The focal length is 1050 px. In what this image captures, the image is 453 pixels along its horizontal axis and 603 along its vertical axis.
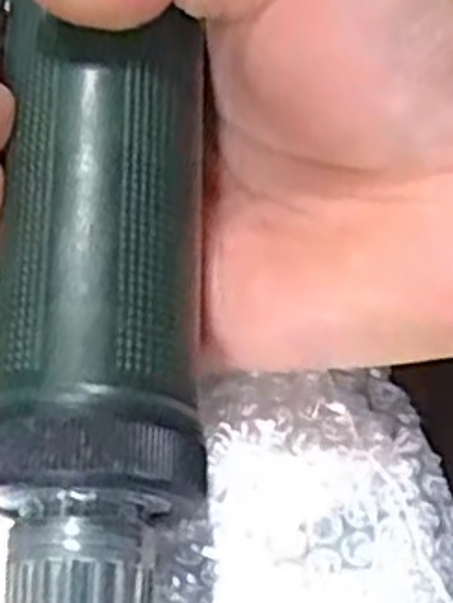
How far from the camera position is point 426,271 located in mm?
194

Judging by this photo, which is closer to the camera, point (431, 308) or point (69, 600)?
point (69, 600)

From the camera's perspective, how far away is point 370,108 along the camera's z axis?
19.5cm

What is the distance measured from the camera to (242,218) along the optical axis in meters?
0.217

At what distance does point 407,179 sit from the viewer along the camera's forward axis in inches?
7.84

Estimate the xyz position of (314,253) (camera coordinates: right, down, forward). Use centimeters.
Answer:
(1.7, -0.9, 20.3)

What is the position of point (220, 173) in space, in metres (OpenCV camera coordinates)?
(-0.001, -0.027, 0.225)

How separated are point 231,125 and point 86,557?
9.9 cm

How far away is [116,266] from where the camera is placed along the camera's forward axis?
181 mm

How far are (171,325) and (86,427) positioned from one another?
2.7 centimetres

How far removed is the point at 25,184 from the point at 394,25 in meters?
0.073

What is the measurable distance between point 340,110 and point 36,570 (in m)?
0.100

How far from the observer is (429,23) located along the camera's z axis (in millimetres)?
195

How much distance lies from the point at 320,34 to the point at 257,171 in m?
0.037

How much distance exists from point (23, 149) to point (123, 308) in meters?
0.037

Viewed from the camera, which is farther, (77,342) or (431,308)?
(431,308)

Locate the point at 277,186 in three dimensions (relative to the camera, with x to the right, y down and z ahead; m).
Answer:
(0.010, -0.023, 0.216)

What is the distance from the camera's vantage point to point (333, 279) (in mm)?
198

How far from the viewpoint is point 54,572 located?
166 mm

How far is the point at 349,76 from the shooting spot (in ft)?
0.633
